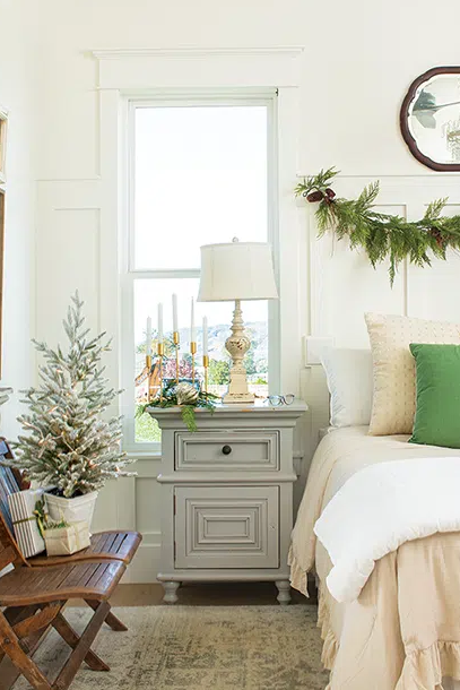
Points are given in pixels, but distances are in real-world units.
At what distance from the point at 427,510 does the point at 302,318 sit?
2062 mm

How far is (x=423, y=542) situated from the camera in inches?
85.2

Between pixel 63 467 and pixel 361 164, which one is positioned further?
pixel 361 164

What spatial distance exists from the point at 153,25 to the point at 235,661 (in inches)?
115

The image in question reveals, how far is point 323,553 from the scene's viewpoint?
301cm

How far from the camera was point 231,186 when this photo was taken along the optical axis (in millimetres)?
4307

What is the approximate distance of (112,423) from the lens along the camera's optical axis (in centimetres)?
329

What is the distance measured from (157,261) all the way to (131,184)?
1.33 feet

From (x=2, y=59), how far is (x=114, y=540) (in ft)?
6.51

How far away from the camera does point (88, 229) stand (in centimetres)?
419

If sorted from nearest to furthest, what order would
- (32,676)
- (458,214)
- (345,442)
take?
(32,676) < (345,442) < (458,214)

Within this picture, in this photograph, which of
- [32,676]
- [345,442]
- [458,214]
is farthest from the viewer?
[458,214]

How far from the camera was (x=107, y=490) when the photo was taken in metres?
4.22

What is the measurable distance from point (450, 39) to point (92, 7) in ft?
5.76

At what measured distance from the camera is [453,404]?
315cm

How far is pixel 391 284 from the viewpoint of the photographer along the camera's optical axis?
13.5 ft

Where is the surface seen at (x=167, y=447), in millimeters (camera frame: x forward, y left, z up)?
(3763, 267, -444)

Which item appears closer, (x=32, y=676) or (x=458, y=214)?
(x=32, y=676)

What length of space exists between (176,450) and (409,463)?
1423mm

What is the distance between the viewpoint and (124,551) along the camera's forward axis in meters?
3.02

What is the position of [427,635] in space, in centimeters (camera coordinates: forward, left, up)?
(211, -49, -72)

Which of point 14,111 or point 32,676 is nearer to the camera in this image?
point 32,676

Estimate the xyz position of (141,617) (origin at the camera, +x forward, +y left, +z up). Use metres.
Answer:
(3.61, 0.36, -1.13)
